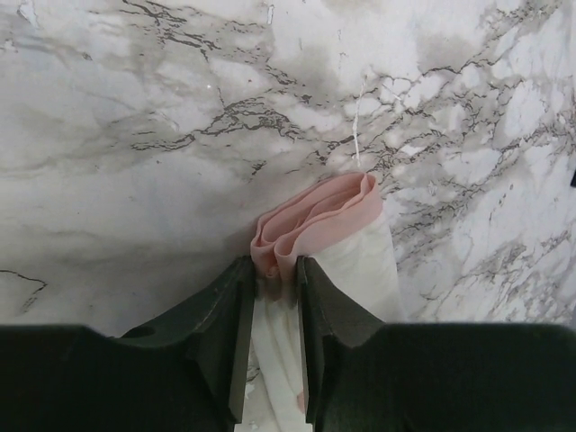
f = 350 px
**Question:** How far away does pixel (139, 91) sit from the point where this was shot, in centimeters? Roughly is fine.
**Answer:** About 11 cm

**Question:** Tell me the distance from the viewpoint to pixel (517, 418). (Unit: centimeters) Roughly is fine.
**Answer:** About 3 cm

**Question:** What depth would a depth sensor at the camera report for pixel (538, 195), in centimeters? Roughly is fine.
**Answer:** About 34 cm

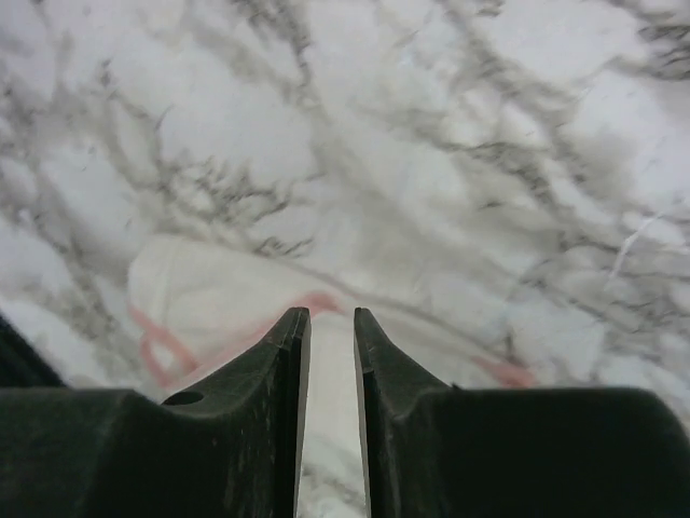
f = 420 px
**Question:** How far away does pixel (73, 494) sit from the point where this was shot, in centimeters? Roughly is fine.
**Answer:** About 3 cm

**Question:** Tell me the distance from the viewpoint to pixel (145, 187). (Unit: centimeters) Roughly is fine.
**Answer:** About 26 cm

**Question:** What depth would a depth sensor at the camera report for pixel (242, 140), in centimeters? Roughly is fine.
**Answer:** About 23 cm

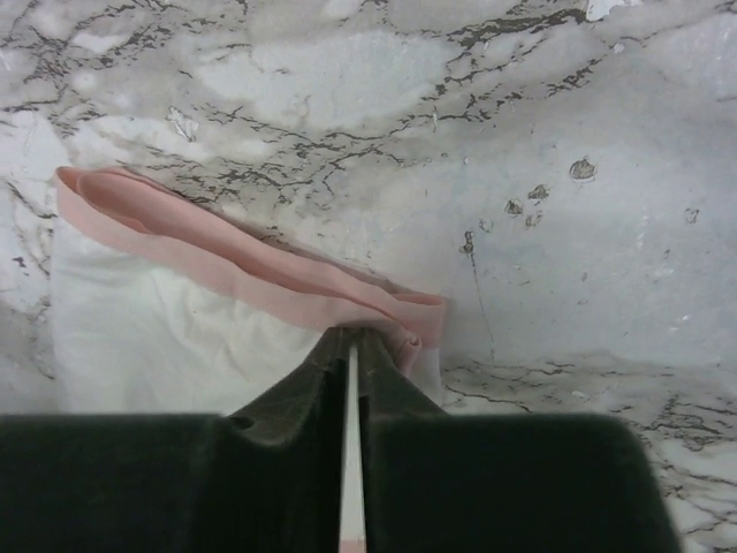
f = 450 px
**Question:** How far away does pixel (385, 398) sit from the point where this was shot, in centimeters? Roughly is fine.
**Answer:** About 9 cm

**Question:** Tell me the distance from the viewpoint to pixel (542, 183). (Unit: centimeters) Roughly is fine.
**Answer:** About 12 cm

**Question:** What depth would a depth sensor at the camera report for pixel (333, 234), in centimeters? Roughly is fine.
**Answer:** About 14 cm

